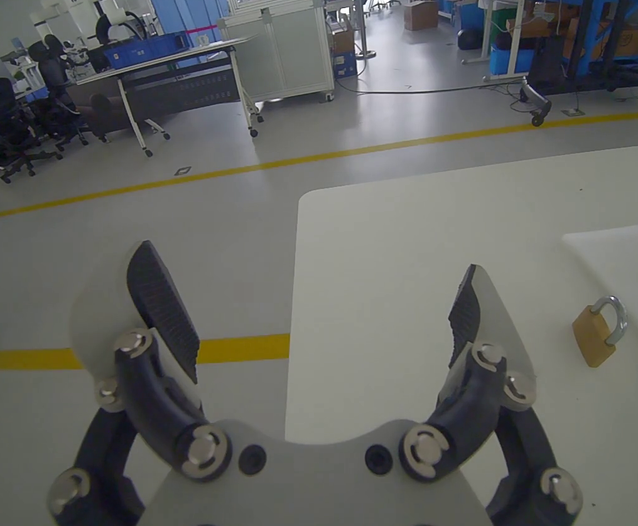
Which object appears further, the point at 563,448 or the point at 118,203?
the point at 118,203

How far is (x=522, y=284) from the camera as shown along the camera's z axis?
31.6cm

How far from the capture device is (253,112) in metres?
2.699

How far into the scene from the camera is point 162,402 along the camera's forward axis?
0.070m

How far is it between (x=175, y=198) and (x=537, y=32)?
2.999 metres

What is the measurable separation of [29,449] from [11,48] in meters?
4.663

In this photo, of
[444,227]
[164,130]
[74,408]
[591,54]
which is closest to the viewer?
[444,227]

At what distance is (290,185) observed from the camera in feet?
6.012

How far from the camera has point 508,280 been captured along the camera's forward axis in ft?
1.057

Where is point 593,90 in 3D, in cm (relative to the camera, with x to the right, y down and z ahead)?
(205.5, -128.7, 202.5)

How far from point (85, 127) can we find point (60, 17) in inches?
43.39

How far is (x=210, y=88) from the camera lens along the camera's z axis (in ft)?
7.737

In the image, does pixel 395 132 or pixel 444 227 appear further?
pixel 395 132

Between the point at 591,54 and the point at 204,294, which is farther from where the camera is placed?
the point at 591,54

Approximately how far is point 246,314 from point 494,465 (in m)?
1.102

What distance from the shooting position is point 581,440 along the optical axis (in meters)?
0.219

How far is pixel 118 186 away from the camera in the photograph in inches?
90.98

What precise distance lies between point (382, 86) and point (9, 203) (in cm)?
361.9

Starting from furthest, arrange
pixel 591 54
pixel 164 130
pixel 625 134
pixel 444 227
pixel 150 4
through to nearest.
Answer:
pixel 150 4 > pixel 164 130 > pixel 591 54 > pixel 625 134 > pixel 444 227

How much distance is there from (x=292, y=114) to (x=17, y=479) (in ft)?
9.221

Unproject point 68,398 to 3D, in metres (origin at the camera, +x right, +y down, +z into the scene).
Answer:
(-0.982, 0.533, 1.143)

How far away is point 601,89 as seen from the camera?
201.8cm

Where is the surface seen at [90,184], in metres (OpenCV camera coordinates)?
(-1.944, -0.666, 2.467)
